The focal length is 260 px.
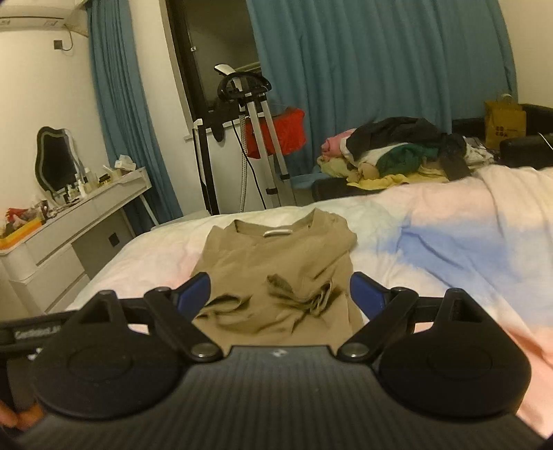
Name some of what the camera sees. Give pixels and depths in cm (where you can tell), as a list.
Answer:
- tan T-shirt [277, 263]
- garment steamer stand [256, 114]: 97.9 cm
- bed sheet [449, 242]: 29.5 cm
- white dressing table [69, 222]: 95.8 cm

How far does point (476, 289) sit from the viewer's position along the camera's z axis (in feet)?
0.723

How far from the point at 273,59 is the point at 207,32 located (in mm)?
597

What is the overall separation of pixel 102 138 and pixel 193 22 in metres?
1.106

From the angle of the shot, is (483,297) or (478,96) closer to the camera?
(483,297)

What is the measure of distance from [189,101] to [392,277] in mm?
1778

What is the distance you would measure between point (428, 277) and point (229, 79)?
0.945 metres

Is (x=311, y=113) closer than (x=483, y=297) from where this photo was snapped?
No

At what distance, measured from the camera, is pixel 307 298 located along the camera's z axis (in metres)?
0.288

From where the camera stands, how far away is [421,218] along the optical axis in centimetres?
36.1

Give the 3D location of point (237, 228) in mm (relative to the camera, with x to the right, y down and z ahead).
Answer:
(-86, 23, 489)

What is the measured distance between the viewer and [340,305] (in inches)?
10.82

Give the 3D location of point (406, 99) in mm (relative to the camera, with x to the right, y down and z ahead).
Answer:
(716, -671, 1248)

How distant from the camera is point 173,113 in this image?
1.567 metres

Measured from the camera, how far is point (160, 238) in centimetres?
62.2

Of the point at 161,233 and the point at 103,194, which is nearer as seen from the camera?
the point at 161,233

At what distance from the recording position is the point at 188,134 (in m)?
1.640

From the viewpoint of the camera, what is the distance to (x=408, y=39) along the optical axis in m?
1.055
